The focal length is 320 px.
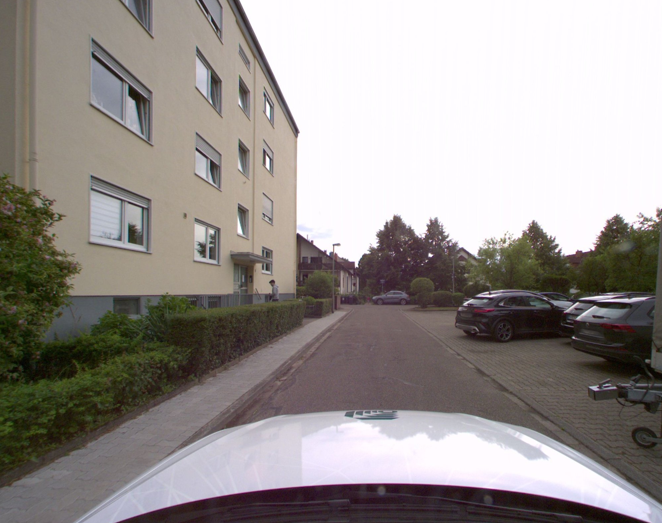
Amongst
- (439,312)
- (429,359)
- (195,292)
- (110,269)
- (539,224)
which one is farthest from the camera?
(539,224)

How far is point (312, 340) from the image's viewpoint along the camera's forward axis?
964cm

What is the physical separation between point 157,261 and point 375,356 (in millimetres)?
6276

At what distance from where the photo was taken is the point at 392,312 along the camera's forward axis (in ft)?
72.1

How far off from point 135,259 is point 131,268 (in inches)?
9.5

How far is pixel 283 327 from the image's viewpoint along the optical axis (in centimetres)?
983

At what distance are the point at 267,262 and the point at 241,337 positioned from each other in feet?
29.4

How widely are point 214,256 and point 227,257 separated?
650 mm

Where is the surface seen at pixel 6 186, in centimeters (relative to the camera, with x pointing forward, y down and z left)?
(444, -86, 386)

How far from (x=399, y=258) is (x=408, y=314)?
21.0 meters

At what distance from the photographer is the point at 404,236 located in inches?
1704

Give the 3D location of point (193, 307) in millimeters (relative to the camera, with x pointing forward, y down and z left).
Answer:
(7197, 992, 2879)

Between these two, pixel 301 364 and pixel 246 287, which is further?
pixel 246 287

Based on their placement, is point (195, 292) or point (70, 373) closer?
point (70, 373)

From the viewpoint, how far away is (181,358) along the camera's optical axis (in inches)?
190

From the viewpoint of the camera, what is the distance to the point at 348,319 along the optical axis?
57.8 ft

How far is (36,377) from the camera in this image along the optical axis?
5.41 m

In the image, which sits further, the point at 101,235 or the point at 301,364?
the point at 101,235

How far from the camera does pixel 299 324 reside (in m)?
12.1

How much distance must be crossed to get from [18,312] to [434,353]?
7.04 metres

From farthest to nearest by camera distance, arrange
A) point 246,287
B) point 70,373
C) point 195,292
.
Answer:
point 246,287 > point 195,292 > point 70,373

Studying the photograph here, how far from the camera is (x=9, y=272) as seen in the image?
3.91 meters

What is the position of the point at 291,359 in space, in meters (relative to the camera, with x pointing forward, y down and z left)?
(7.01, 2.10, 0.82)
